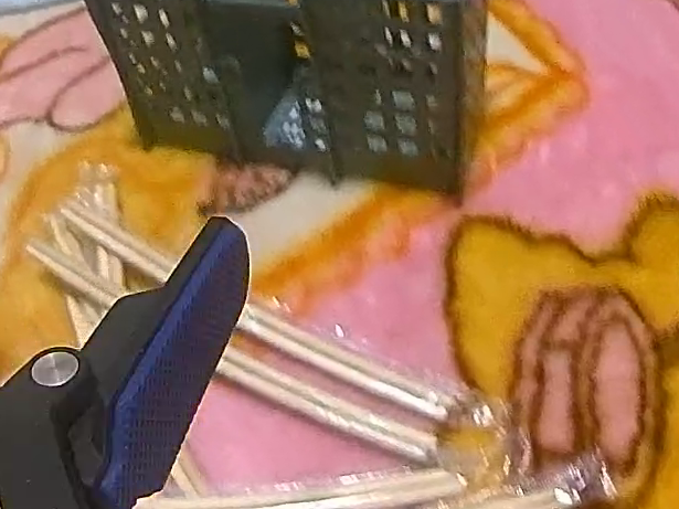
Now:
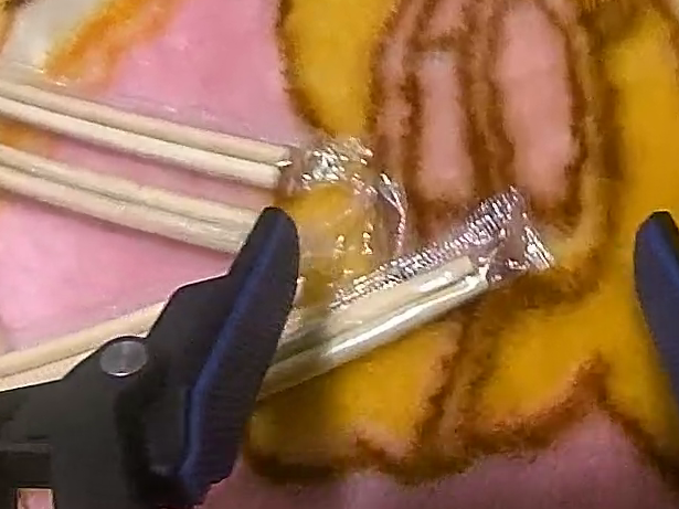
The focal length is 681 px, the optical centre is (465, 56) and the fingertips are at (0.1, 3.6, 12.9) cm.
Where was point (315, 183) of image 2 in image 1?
[471, 424]
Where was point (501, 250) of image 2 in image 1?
[585, 483]
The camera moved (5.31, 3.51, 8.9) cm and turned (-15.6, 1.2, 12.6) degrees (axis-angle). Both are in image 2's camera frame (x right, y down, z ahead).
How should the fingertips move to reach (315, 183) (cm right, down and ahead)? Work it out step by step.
In image 1: (471, 424)
Lens distortion: too large to triangulate
Estimated depth ≈ 15.2 cm
Right of the camera ≈ -3.5 cm
Down from the camera ≈ 2.9 cm
Offset = (right, down, depth) - fingertips = (-3.5, 2.9, 15.2) - (0.1, 3.6, 12.9) = (-3.6, -0.7, 2.3) cm
Between the fingers? no
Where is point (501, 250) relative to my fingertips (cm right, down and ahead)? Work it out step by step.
In image 1: (585, 483)
Lens distortion: too large to triangulate
Estimated depth ≈ 13.5 cm
Right of the camera = (x - centre x) · depth / focal length = (501 - 465) · 13.5 / 681 = 0.7 cm
Down from the camera = (y - centre y) · depth / focal length = (250 - 56) · 13.5 / 681 = 3.8 cm
Offset = (right, down, depth) - fingertips = (0.7, 3.8, 13.5) - (0.1, 3.6, 12.9) = (0.6, 0.2, 0.6) cm
Between the fingers? yes
